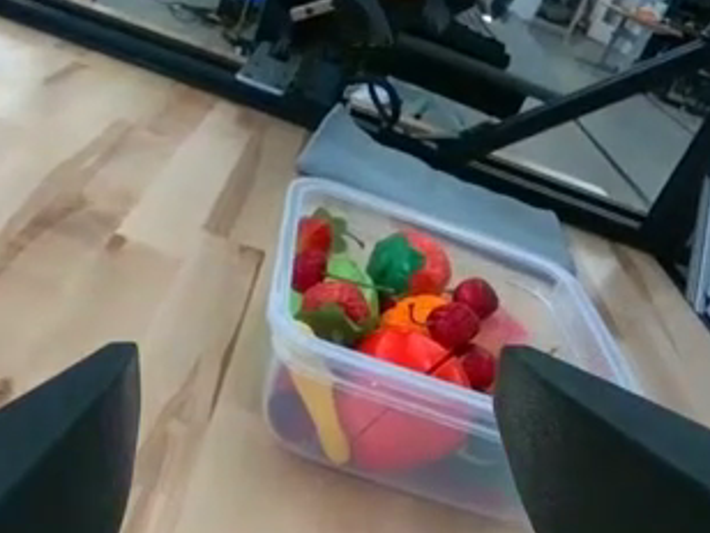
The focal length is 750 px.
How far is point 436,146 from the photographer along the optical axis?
2.417 ft

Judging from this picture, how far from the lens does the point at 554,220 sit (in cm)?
68.2

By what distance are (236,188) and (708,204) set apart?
490 millimetres

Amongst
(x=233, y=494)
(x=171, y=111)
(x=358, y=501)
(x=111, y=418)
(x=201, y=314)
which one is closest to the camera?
(x=111, y=418)

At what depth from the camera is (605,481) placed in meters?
0.084

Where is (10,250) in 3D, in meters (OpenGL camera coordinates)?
(-0.148, 0.007, -0.304)

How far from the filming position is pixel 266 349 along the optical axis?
0.316 m

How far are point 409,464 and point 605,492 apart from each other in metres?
0.201

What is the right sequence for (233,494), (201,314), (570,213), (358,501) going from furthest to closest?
(570,213)
(201,314)
(358,501)
(233,494)

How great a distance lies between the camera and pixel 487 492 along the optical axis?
0.290m

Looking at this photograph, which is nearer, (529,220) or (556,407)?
(556,407)

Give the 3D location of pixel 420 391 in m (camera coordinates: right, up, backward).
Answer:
(0.022, -0.044, -0.274)

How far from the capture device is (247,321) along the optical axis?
0.326 m

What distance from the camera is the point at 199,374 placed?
0.945ft

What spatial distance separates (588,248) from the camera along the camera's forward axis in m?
0.685

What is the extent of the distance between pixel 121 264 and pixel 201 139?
15.0 cm

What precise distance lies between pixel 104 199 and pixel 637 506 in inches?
12.87

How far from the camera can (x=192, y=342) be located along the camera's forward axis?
30.1 cm

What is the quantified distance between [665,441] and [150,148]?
38.4 centimetres

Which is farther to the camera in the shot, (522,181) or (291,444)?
(522,181)

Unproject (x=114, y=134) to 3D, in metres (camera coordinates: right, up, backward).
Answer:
(-0.141, 0.077, -0.419)

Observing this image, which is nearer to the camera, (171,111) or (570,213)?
(171,111)

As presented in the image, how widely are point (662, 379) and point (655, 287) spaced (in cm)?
15.6
